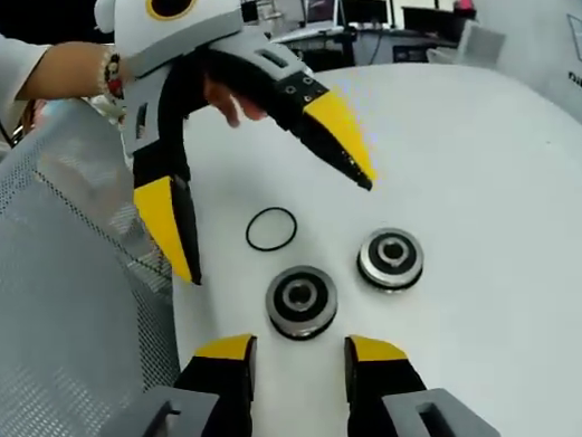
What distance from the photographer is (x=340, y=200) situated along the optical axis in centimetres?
20.0

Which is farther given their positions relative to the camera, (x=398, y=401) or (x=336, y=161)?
(x=336, y=161)

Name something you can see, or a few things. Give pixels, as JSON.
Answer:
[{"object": "loose black rubber ring", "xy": [272, 229]}]

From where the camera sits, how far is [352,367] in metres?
0.078

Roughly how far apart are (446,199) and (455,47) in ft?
7.683

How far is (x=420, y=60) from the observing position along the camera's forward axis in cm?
147.5

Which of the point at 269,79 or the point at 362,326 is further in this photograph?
the point at 362,326

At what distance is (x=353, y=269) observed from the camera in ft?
0.505

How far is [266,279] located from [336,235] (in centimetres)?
6.2

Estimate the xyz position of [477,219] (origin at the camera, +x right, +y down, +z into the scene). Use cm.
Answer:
(16.0, 0.1, 15.6)

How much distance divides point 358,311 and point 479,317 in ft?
0.281

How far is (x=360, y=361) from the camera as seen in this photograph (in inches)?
3.04

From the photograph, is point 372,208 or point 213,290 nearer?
point 213,290

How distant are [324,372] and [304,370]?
12 millimetres

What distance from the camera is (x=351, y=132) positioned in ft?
0.327

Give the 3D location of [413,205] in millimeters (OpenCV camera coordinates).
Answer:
(104, -12, 181)

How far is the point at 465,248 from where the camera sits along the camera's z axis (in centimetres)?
14.2

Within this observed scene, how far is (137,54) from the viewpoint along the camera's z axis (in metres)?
0.085
